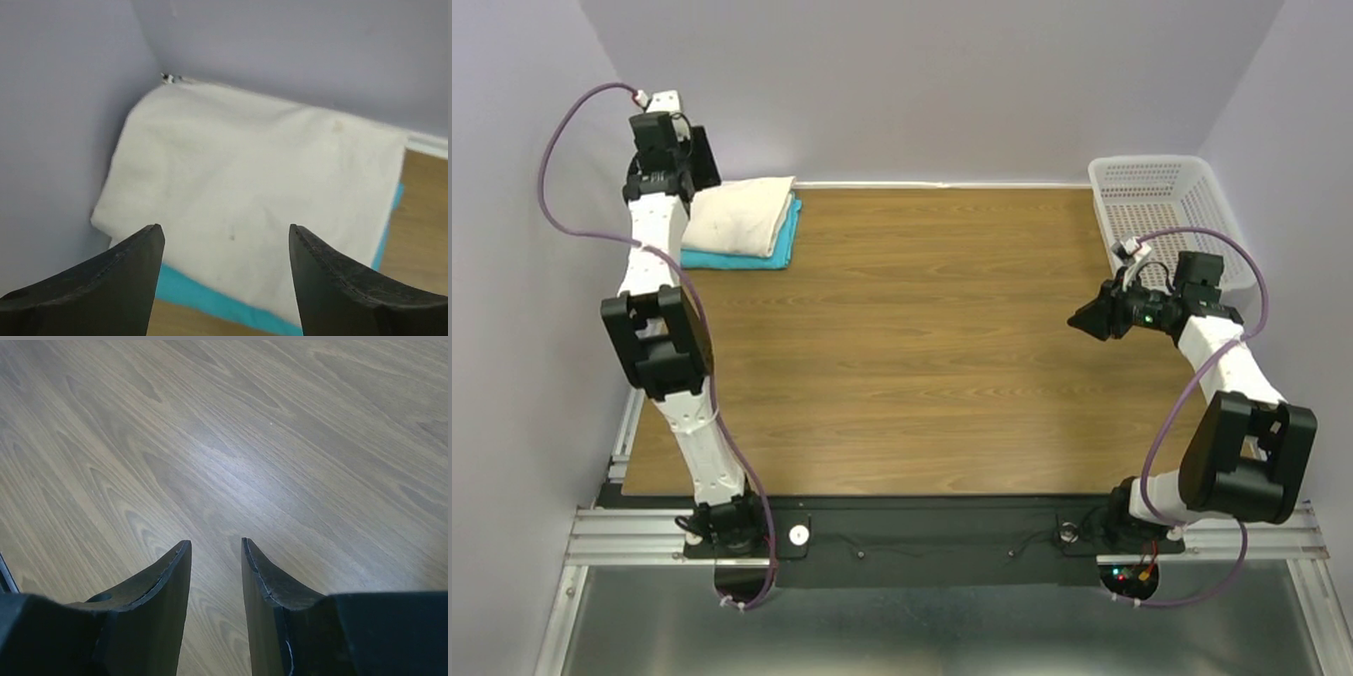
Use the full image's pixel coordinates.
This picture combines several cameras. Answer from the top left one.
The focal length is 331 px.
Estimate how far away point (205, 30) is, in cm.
31.4
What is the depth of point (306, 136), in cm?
34.2
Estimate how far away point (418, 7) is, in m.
0.228
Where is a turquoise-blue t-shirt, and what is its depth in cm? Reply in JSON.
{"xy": [211, 299], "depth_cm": 32.1}
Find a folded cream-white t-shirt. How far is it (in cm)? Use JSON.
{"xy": [253, 191], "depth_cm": 31.5}
